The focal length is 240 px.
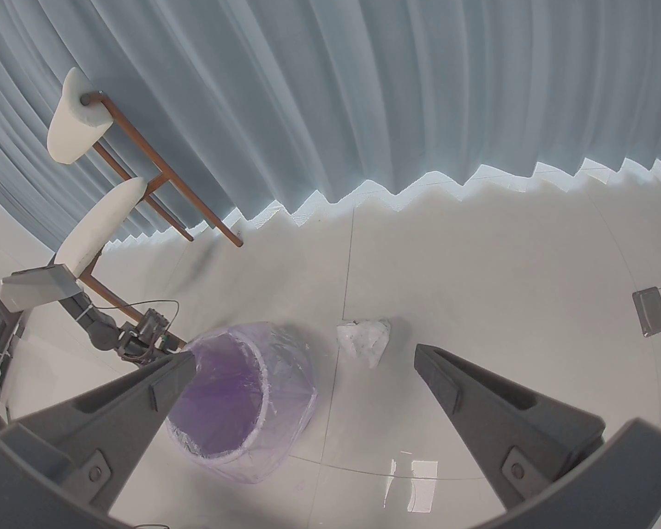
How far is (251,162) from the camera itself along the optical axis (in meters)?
0.774

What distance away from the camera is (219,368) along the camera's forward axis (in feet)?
1.460

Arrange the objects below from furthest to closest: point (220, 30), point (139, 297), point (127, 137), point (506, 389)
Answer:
1. point (139, 297)
2. point (127, 137)
3. point (220, 30)
4. point (506, 389)

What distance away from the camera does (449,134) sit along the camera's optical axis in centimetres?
56.2

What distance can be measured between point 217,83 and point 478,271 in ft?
2.635

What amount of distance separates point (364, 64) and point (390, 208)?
428 millimetres

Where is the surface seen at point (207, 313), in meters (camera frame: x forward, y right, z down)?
(0.747, -0.416, 0.174)

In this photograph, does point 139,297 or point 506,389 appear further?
point 139,297

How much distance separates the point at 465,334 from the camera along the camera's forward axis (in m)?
0.482

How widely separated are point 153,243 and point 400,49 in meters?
1.431

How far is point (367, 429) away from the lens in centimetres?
44.7

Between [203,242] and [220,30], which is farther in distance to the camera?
[203,242]

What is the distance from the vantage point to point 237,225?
0.958 meters

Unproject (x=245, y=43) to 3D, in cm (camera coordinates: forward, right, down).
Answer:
(42.6, -20.5, -55.6)

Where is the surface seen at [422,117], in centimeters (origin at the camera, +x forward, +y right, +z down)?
(57.0, 26.6, -39.8)

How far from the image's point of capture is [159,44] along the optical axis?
0.386 m

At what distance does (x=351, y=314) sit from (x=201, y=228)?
0.859 meters

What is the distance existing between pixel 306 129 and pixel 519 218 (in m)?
0.633

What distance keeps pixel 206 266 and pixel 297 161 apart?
1.798 feet

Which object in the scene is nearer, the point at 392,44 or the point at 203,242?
the point at 392,44

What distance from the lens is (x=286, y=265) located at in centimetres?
75.6

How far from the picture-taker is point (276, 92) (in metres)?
0.518

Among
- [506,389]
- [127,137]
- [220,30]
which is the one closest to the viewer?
[506,389]
